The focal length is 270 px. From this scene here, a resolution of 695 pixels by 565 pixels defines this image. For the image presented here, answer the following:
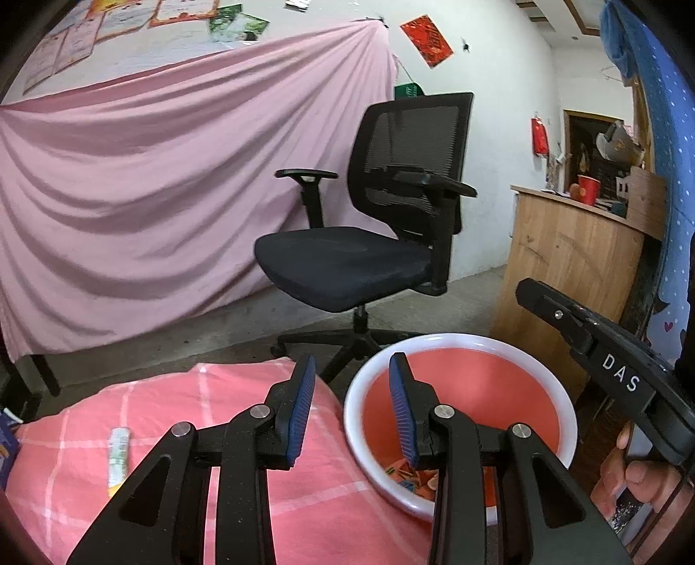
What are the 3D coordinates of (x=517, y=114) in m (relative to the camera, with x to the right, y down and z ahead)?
(1.458, -1.555, 1.563)

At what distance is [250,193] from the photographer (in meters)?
0.856

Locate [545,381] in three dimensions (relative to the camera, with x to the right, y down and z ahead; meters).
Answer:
(0.258, 0.115, 0.267)

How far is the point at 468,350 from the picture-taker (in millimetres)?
360

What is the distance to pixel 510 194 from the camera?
6.016 feet

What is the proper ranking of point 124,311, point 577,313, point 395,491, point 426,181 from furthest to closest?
point 124,311
point 426,181
point 395,491
point 577,313

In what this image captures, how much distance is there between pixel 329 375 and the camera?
0.833 meters

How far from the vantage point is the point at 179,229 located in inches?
29.58

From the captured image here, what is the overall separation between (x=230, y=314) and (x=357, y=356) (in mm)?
562

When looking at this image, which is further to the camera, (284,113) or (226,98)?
(284,113)

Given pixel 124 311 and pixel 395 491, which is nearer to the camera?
pixel 395 491

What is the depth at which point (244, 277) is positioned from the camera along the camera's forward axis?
936 mm

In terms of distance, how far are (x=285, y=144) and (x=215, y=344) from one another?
34.23 inches

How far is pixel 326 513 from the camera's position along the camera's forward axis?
13.8cm

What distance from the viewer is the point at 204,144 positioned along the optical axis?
0.698 m

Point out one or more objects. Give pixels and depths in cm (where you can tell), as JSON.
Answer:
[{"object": "black mesh office chair", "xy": [378, 243]}, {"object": "curved wooden desk", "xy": [569, 260], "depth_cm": 51.2}, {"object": "red poster", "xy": [426, 40]}, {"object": "red cup", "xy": [588, 190]}, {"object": "pink sheet", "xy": [152, 200], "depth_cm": 65.9}, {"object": "red bin", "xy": [492, 384], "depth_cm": 34.2}]

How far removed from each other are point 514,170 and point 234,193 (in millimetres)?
2157

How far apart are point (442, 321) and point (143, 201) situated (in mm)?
1407
